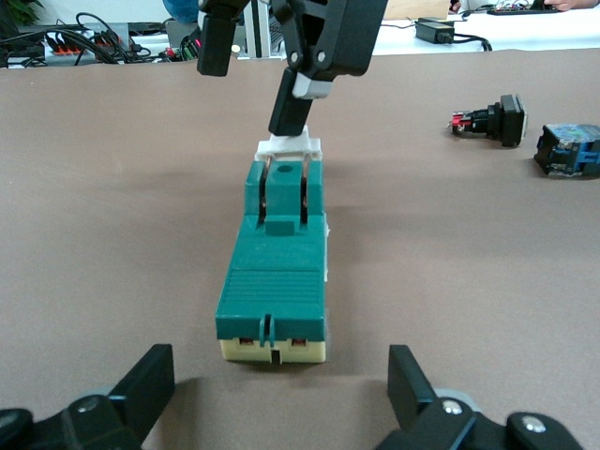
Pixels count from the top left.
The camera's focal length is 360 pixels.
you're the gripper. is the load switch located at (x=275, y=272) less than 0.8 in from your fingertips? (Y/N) N.
